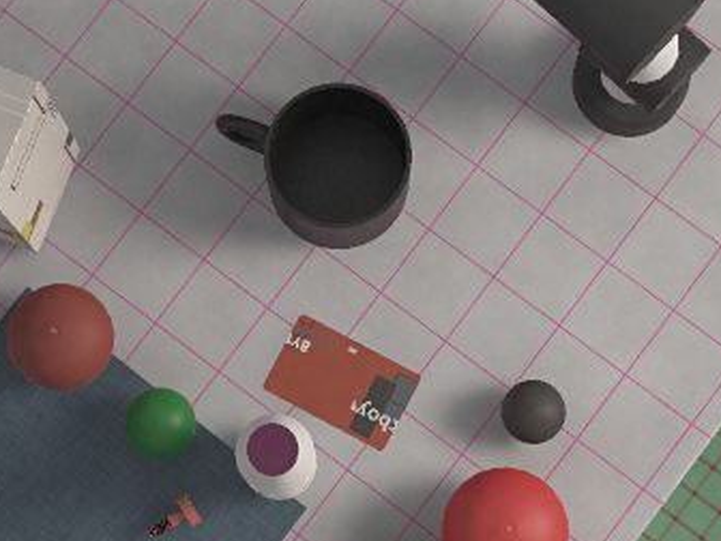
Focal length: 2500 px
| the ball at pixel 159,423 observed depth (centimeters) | 153 |
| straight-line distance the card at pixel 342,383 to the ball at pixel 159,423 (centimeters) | 12 |
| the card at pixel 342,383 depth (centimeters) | 158 |
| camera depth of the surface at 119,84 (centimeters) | 161 |
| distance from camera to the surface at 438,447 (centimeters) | 157 |
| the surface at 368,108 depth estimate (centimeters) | 156 |
